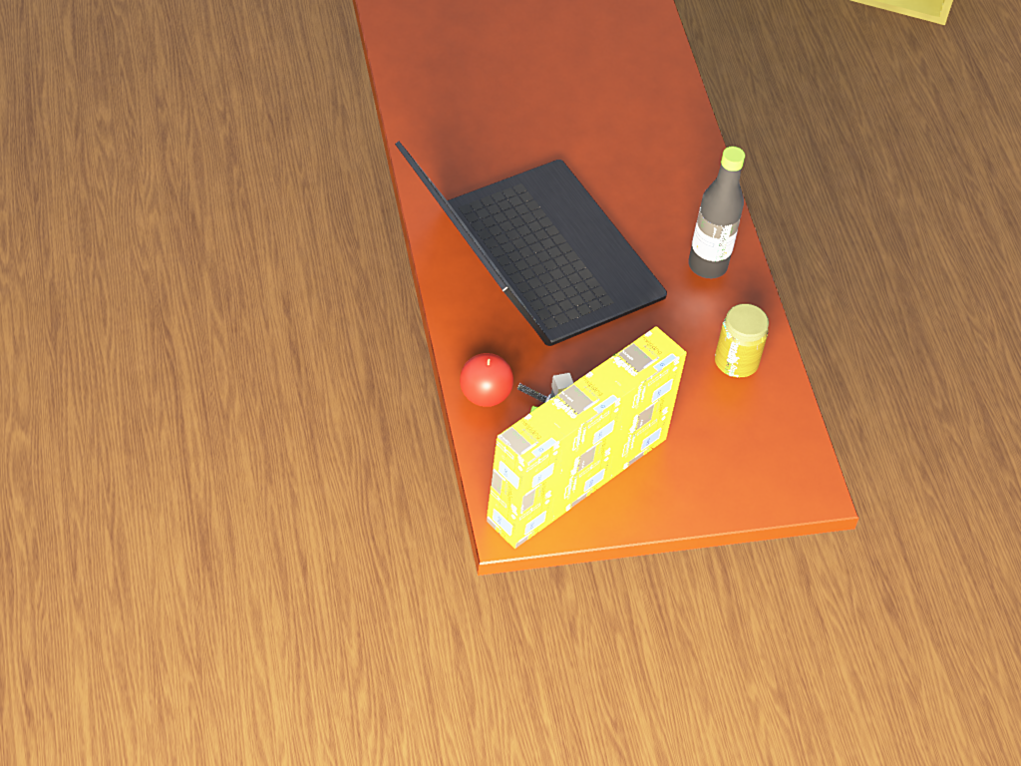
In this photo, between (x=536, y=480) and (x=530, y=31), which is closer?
(x=536, y=480)

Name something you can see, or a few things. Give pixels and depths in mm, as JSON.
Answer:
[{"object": "box", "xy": [583, 436], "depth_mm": 2616}, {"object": "laptop", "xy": [550, 249], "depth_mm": 3011}]

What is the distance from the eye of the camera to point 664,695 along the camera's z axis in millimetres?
3426

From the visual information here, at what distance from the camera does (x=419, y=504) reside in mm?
3624

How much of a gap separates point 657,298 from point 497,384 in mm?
320

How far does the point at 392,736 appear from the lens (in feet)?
10.952

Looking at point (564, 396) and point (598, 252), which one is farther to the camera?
point (598, 252)

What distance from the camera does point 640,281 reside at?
2988 millimetres

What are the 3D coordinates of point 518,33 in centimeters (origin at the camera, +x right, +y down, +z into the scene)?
(1.4, -56.7, 331.1)

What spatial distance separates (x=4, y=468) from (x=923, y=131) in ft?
6.635

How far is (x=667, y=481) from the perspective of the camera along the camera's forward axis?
2.786m

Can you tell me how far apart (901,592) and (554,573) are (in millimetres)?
613

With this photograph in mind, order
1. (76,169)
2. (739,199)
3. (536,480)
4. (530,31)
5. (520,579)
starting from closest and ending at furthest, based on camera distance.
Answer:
1. (536,480)
2. (739,199)
3. (530,31)
4. (520,579)
5. (76,169)

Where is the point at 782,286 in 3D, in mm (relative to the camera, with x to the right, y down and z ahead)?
(534, -189, 4010)

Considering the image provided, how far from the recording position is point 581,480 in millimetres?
2708

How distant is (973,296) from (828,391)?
16.03 inches

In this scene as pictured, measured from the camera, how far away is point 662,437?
281.6cm

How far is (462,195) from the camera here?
3.064 meters
